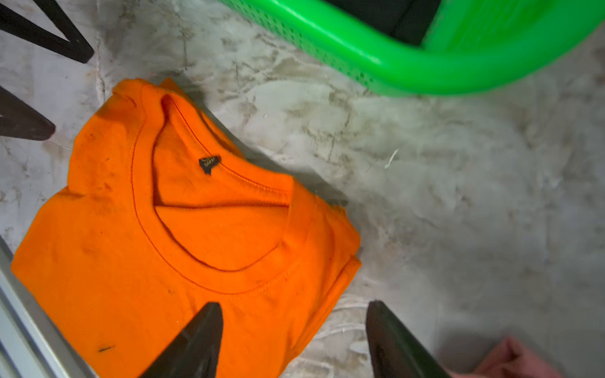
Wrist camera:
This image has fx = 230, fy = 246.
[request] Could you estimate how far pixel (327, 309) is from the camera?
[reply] roughly 173 millimetres
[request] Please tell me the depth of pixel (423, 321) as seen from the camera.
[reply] roughly 178 millimetres
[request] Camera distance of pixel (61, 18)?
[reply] roughly 169 millimetres
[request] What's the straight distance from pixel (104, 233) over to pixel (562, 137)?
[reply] roughly 364 millimetres
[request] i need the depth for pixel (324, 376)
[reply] roughly 184 millimetres
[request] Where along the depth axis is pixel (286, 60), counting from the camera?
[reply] roughly 202 millimetres
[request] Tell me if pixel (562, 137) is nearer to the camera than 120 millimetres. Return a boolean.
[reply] false
